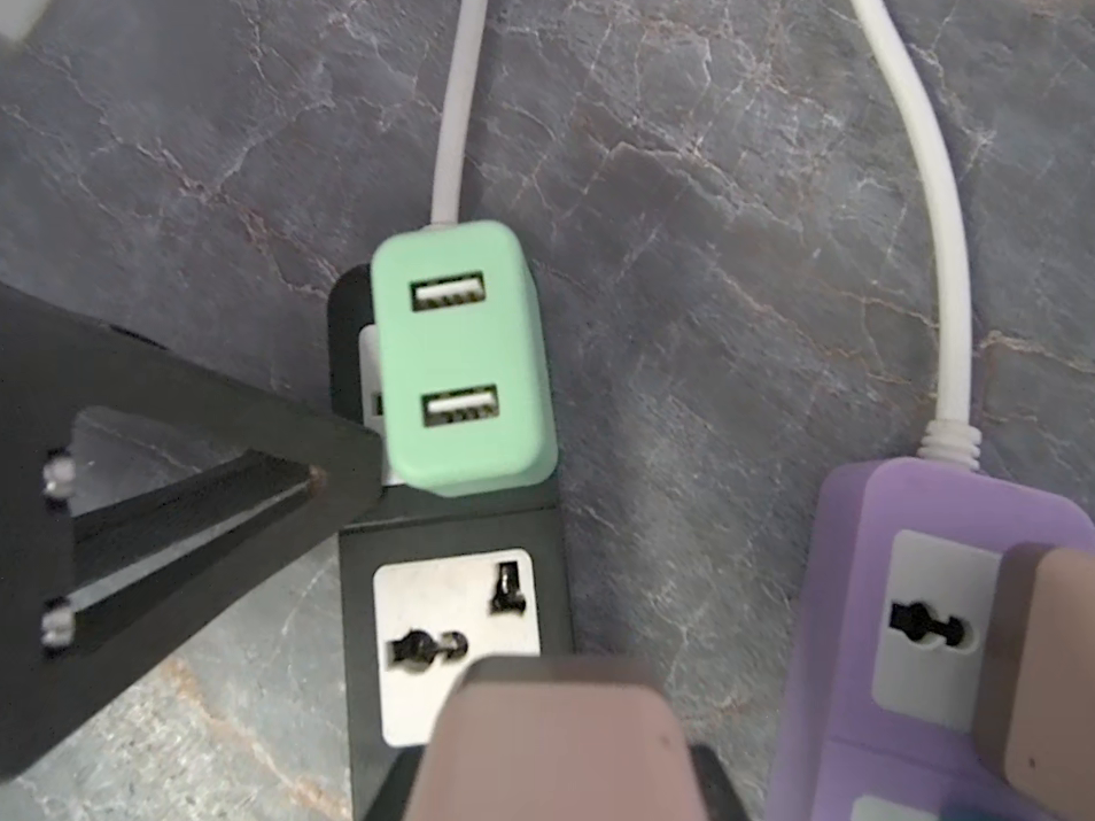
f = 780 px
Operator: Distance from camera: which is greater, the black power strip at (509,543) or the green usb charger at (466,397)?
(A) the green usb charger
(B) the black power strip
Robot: (B) the black power strip
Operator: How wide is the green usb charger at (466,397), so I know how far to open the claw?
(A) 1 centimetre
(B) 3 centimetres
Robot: (B) 3 centimetres
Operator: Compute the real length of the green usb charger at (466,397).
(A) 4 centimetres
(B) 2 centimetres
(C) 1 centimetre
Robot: (A) 4 centimetres
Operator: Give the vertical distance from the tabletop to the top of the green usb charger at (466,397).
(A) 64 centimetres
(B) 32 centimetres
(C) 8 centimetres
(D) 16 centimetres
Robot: (C) 8 centimetres
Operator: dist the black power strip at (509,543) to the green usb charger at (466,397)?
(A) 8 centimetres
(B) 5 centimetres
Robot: (B) 5 centimetres
